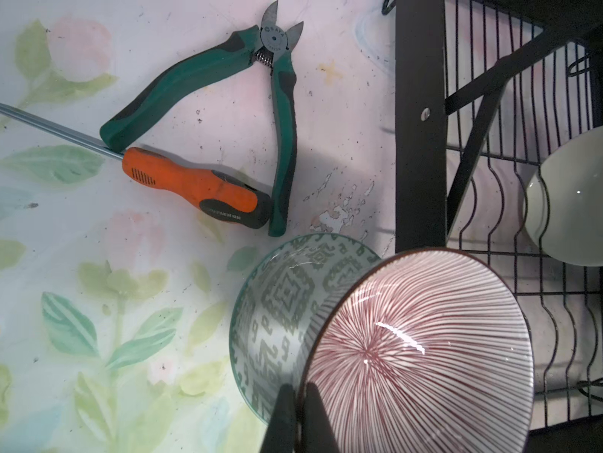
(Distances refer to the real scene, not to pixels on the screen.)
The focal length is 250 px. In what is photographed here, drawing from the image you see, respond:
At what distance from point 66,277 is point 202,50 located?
186 mm

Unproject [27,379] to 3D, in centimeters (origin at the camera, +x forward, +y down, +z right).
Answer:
(15.2, 9.1, -17.7)

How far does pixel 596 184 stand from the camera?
252 mm

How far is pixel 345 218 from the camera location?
0.758ft

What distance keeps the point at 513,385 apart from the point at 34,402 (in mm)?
278

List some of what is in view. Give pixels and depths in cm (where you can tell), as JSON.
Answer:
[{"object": "striped bowl", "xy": [413, 353], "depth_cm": 14.1}, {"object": "rack", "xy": [420, 157], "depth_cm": 19.5}, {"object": "patterned bowl", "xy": [277, 306]}]

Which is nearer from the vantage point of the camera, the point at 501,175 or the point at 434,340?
the point at 434,340

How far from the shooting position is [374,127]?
9.92 inches

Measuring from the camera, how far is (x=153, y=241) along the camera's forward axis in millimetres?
184

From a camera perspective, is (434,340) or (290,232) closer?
(434,340)

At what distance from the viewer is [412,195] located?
0.199 m

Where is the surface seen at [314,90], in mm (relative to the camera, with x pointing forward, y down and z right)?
(237, -113, 11)

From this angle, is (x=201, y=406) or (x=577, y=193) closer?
(x=201, y=406)

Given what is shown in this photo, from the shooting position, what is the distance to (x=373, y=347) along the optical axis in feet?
0.462

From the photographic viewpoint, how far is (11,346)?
15.2 cm

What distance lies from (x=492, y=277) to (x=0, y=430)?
0.955ft

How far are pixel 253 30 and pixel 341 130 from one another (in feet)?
0.330

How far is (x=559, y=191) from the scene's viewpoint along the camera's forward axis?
272 millimetres
